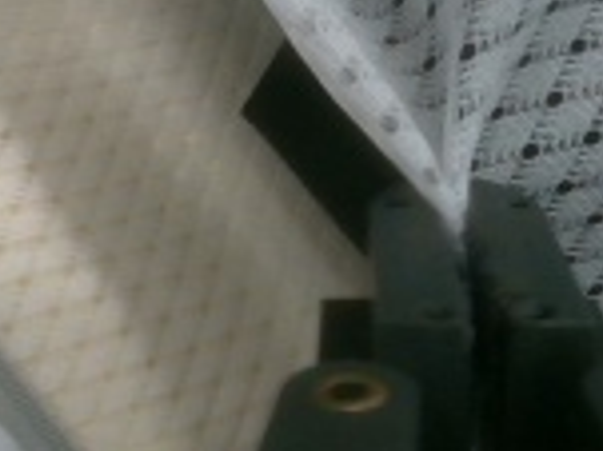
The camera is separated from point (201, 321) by 14 cm.
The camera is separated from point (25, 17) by 15 cm.
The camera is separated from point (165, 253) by 14 cm.
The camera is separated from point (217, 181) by 15 cm.
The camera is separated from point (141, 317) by 14 cm.
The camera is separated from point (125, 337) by 14 cm.
